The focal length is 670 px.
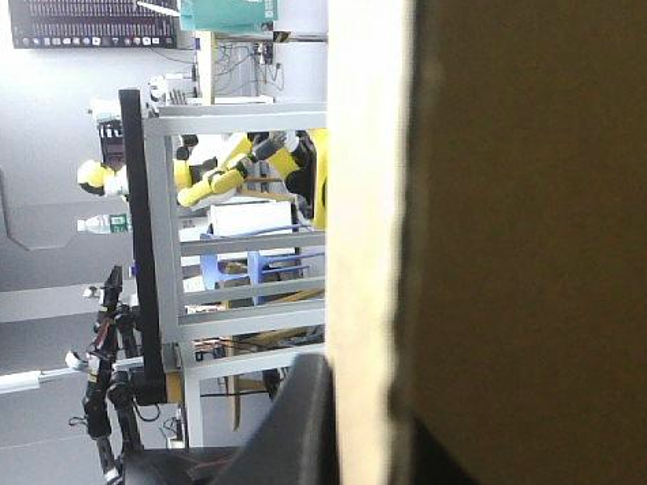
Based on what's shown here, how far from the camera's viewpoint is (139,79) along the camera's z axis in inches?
204.67

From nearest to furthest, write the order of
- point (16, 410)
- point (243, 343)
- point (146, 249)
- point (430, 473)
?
point (430, 473), point (146, 249), point (243, 343), point (16, 410)

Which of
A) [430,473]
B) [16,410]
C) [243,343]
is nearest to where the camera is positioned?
[430,473]

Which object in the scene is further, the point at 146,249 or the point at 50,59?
the point at 50,59

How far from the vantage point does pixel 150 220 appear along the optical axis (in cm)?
192.0

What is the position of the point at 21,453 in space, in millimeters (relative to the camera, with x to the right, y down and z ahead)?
(-1619, 1129, 3699)

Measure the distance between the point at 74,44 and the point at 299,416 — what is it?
5.487m

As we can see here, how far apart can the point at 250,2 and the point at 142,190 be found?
1.058 meters

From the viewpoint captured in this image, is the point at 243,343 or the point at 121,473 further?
the point at 243,343

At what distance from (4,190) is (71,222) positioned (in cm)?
52.4

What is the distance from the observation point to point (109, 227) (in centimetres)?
233.8

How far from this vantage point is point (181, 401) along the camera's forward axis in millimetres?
2330

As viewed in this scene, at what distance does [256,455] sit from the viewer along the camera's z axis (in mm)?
84

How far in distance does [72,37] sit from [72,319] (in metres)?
2.153

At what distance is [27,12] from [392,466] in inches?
218.03

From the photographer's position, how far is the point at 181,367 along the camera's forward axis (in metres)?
2.255

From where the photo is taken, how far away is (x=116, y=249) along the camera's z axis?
18.165 feet

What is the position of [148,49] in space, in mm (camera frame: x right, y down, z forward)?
(-1338, -1485, 5165)

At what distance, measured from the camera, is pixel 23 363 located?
15.739 ft

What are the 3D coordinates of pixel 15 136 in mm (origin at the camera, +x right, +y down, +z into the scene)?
(-2306, -799, 5099)

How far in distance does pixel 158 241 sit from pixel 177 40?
363.7 cm

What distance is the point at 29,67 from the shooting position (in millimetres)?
4989

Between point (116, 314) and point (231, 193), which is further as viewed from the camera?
point (231, 193)
